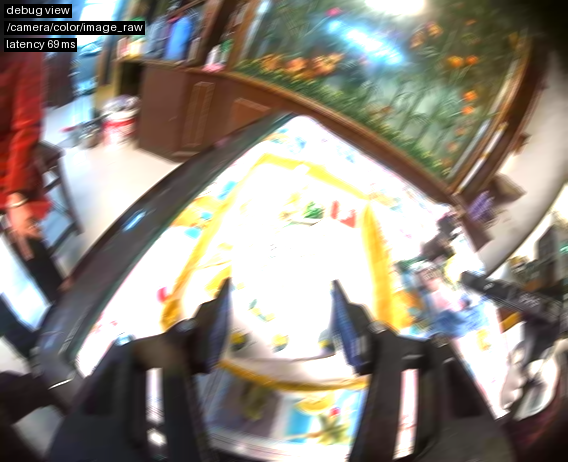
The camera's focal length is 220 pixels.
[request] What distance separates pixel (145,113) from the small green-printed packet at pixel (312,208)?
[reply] ~1595 mm
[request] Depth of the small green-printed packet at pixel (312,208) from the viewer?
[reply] ~283 mm
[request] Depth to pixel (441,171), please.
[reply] ~1223 mm
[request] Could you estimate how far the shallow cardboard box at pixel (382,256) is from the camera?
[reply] ~241 mm
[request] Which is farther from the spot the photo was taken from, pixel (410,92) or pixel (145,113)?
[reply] pixel (145,113)
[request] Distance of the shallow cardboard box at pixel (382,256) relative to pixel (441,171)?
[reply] ~1496 mm
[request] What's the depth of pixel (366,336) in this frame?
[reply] ~71 mm
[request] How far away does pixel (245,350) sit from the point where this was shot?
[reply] ~93 mm
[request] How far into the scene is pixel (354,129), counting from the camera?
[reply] ~1187 mm
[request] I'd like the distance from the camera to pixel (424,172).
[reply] ~1221 mm
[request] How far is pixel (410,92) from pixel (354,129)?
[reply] ~493 mm
